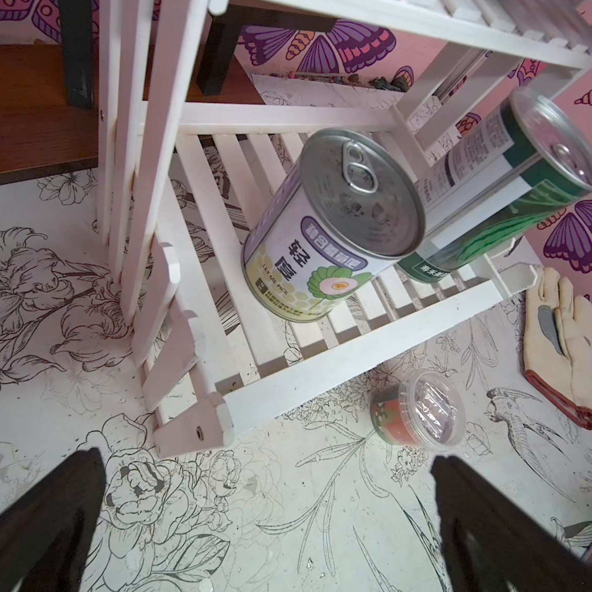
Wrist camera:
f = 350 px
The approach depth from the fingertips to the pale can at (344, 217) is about 4 inches.
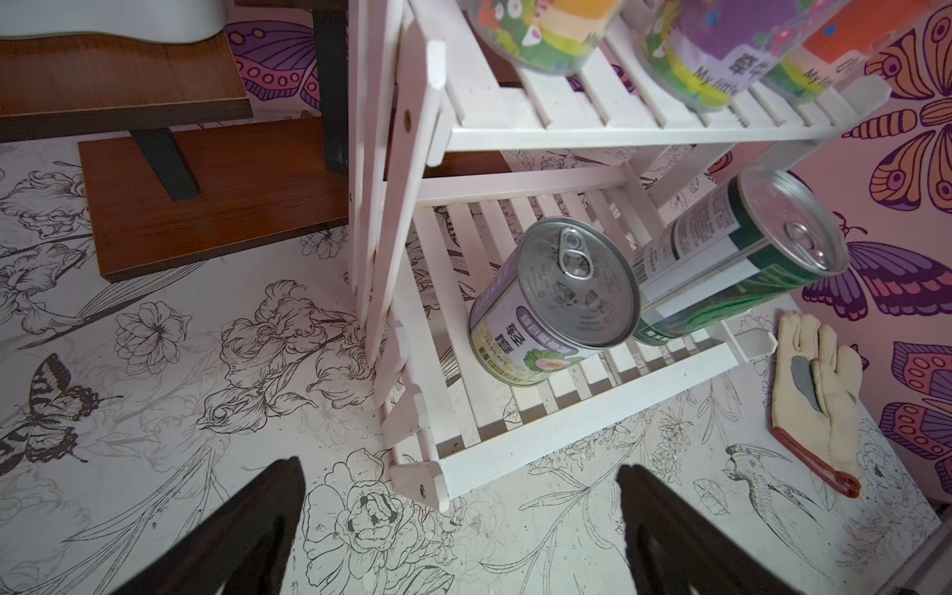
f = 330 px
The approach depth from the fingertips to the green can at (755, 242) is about 4 inches.
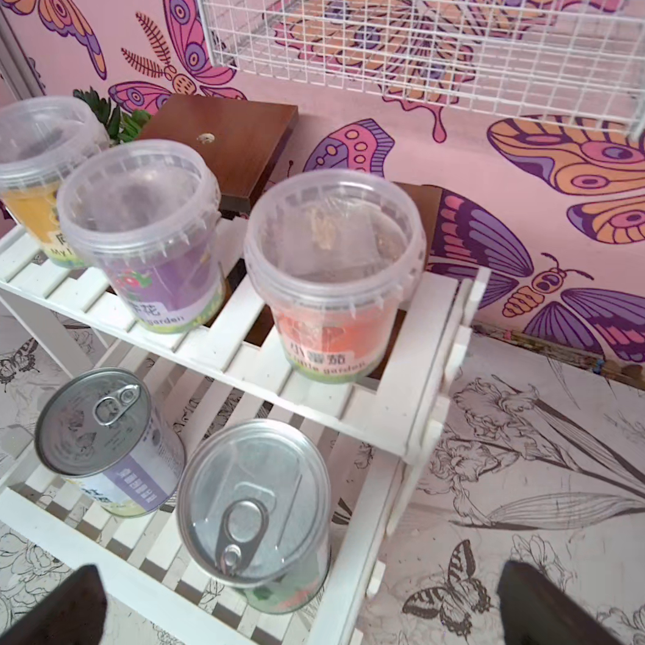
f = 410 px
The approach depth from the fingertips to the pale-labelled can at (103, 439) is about 6 inches.
